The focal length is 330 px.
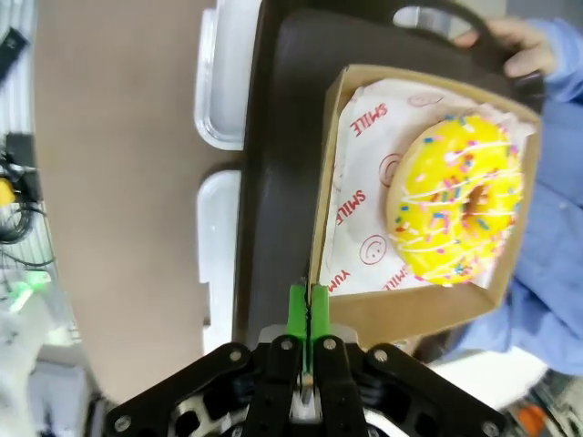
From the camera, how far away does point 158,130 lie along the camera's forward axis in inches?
16.13

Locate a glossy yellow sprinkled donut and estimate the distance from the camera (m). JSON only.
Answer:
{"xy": [455, 199], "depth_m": 0.138}

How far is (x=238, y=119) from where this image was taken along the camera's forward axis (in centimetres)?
41.7

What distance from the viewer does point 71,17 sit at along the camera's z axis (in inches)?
12.01

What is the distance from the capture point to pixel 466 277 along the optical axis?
160 millimetres

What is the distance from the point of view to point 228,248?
0.50 m

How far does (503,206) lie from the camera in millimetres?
145

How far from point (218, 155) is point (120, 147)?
141 millimetres

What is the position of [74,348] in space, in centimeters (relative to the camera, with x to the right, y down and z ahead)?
(-135.6, 75.0, 163.7)

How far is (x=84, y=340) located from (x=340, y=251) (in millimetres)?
610

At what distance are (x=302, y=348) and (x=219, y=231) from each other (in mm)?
396

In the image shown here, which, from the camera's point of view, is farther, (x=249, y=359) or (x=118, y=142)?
(x=118, y=142)

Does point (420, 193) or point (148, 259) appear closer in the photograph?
point (420, 193)

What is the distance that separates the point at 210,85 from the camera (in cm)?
37.9

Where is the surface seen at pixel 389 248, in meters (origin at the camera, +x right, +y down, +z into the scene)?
(0.052, 0.011, 0.170)

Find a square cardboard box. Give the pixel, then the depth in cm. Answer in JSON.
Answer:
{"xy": [428, 315], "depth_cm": 18.1}

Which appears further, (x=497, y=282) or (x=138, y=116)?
(x=138, y=116)

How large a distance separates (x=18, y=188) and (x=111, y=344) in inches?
14.41

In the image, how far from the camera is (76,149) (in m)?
0.39
